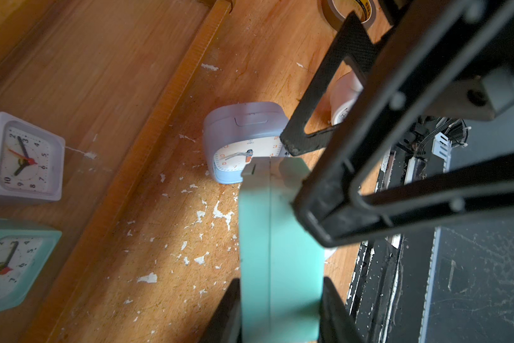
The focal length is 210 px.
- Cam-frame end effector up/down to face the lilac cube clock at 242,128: Up
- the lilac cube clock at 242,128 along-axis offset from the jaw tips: 5 in
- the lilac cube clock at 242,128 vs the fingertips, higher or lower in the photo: Higher
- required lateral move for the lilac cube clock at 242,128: Left
